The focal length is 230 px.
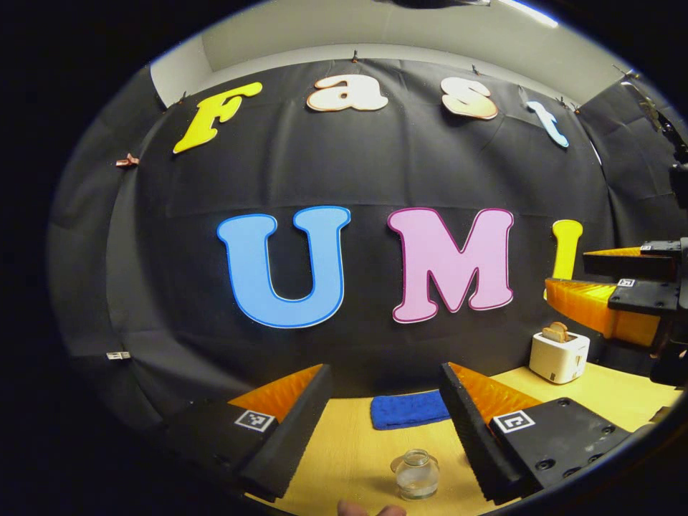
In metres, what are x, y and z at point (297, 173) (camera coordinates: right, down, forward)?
(-0.125, -0.238, 0.540)

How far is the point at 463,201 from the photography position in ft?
1.707

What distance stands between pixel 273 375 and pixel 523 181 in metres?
0.988

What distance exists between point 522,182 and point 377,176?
0.441 meters

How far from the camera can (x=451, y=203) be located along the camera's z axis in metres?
0.522

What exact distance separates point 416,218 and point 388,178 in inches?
5.22

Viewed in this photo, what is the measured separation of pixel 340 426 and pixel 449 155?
2.925 feet

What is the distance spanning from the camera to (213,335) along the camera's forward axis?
56.5 cm

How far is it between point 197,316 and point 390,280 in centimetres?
56.7

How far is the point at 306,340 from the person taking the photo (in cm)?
54.8

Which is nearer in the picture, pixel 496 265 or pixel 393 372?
pixel 496 265

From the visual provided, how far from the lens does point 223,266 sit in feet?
1.781

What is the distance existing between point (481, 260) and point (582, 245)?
1.534 ft

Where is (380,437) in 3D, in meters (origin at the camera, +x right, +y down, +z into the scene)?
(0.059, 0.506, 0.404)

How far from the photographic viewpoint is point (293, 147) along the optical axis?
54.6 cm

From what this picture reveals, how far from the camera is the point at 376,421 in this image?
454mm

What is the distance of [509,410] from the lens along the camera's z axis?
5.8 centimetres

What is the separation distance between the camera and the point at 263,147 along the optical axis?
1.805ft

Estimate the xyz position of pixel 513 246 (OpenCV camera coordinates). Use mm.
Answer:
(460, -40, 515)
